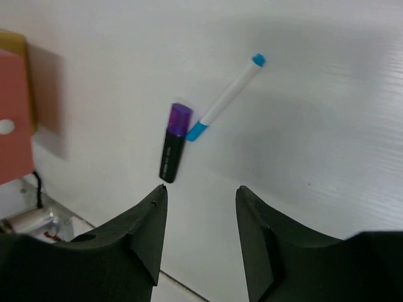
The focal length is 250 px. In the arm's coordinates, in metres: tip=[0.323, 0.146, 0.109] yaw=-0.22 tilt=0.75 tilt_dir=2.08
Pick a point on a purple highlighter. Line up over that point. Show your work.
Purple highlighter: pixel (174, 141)
Where the gripper would land: (267, 142)
Gap right in the image: about -0.108 m
Gap up in the image: about -0.011 m
Image right, in the arm's axes = (cos(yaw), sin(yaw)) = (cos(-0.22), sin(-0.22)) = (0.976, -0.218)
Image up, in the arm's axes = (-sin(yaw), cos(yaw)) = (0.218, 0.976)
Move = gap right * image right + gap up * image up = -0.108 * (0.976, -0.218) + (-0.011) * (0.218, 0.976) = (-0.108, 0.013) m
Goal = tip + move = (0.323, 0.146) + (-0.108, 0.013) = (0.215, 0.159) m
Distance to move = sqrt((-0.108)^2 + 0.013^2) = 0.109 m
Lined up before the move (within 0.02 m)? 0.109 >= 0.02, so no
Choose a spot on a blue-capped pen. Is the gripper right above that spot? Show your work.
Blue-capped pen: pixel (227, 97)
Where the gripper would land: (267, 142)
Gap right in the image: about -0.046 m
Gap up in the image: about 0.043 m
Image right, in the arm's axes = (cos(yaw), sin(yaw)) = (cos(-0.22), sin(-0.22)) = (0.976, -0.218)
Image up, in the arm's axes = (-sin(yaw), cos(yaw)) = (0.218, 0.976)
Move = gap right * image right + gap up * image up = -0.046 * (0.976, -0.218) + 0.043 * (0.218, 0.976) = (-0.036, 0.052) m
Goal = tip + move = (0.323, 0.146) + (-0.036, 0.052) = (0.287, 0.198) m
Distance to move = sqrt((-0.036)^2 + 0.052^2) = 0.063 m
Lined up (within 0.02 m)? 0.063 >= 0.02, so no
